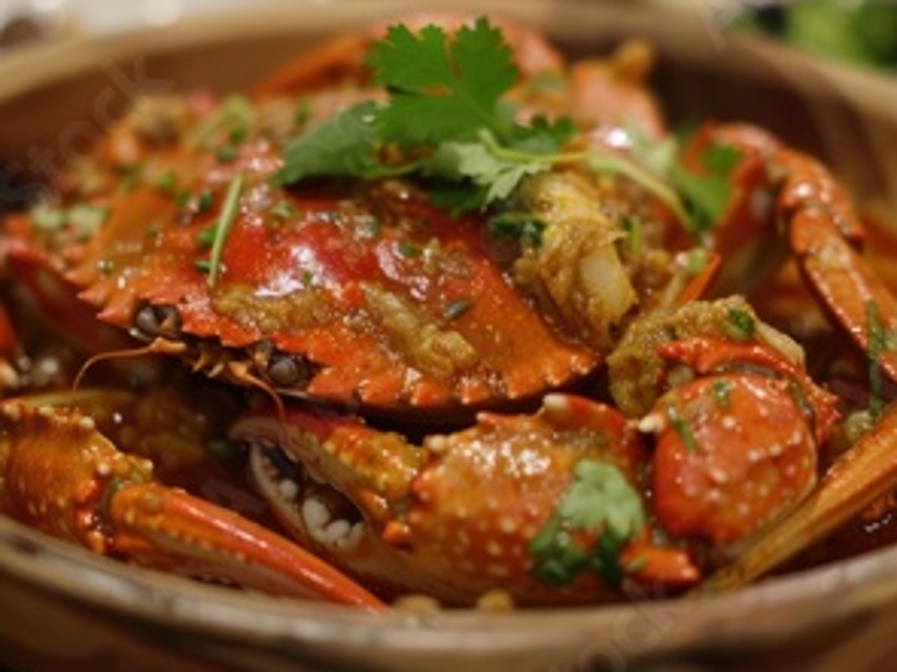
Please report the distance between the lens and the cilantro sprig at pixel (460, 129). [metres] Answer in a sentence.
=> The distance from the camera to the cilantro sprig at pixel (460, 129) is 0.50 metres.
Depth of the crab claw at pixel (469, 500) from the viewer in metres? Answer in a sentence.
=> From where the picture was taken, the crab claw at pixel (469, 500) is about 0.44 metres away.
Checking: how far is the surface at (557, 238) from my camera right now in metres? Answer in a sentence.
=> The distance between the lens and the surface at (557, 238) is 0.49 metres.
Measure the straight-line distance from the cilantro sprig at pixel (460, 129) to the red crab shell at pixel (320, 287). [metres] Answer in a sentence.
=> The real-world distance between the cilantro sprig at pixel (460, 129) and the red crab shell at pixel (320, 287) is approximately 0.05 metres.
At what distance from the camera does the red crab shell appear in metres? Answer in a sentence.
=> Looking through the camera, the red crab shell is about 0.50 metres away.
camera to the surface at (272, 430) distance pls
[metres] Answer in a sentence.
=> The surface at (272, 430) has a depth from the camera of 0.49 metres.
